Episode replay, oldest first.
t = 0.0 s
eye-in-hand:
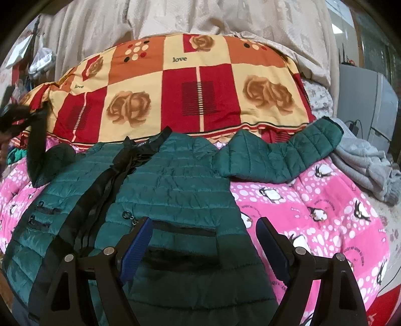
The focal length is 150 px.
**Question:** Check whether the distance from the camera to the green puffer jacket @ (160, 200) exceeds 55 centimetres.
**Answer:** no

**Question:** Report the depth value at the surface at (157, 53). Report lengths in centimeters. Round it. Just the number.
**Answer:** 47

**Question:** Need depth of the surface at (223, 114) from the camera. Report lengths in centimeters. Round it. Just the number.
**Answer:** 48

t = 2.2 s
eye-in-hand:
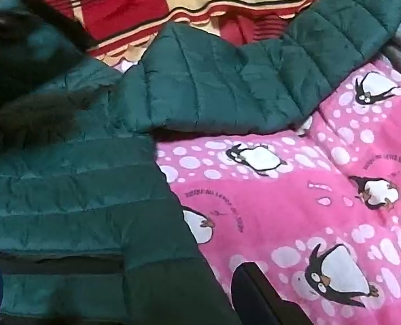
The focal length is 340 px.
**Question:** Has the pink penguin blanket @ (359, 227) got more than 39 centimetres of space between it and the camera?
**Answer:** no

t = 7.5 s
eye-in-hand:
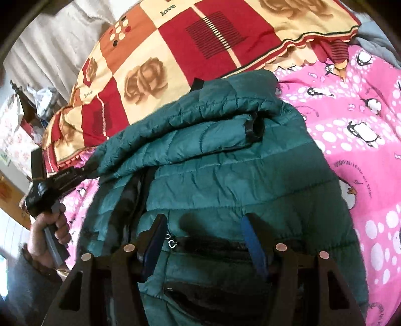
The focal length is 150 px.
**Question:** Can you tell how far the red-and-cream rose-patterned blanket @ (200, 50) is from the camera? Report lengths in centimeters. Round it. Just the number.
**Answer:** 30

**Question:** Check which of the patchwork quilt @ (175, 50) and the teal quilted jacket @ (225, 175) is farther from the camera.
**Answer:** patchwork quilt

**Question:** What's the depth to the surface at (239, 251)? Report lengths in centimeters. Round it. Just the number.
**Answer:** 10

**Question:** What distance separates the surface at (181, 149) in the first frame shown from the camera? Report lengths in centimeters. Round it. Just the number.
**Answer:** 44

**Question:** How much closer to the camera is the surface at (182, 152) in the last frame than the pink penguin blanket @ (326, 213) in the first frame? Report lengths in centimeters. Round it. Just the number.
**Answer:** 6

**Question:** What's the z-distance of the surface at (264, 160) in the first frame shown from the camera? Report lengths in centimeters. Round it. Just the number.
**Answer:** 36

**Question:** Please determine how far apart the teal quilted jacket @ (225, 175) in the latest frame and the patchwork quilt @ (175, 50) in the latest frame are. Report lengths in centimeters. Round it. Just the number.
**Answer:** 41

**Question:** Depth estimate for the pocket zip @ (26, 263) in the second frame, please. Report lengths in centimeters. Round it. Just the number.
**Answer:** 16

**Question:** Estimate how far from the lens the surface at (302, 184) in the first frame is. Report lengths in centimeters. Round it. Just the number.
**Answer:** 32

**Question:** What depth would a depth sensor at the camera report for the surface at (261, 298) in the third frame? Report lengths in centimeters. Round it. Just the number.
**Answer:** 7

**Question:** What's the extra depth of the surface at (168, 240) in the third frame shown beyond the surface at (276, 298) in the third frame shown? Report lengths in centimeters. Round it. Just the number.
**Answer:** 9

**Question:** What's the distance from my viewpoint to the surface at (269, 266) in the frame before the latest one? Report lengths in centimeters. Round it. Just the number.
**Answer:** 20

